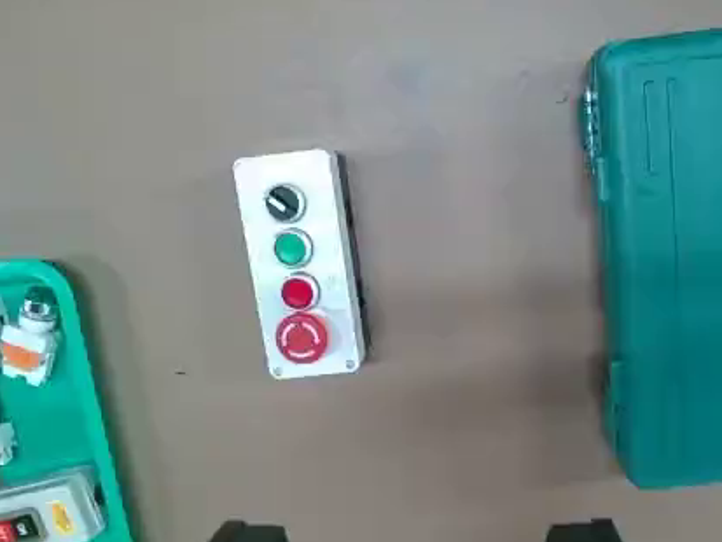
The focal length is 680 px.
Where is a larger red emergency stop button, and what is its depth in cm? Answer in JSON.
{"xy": [301, 334], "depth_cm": 49.8}
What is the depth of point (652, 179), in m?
0.49
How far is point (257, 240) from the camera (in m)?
0.50
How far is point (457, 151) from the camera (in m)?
0.55
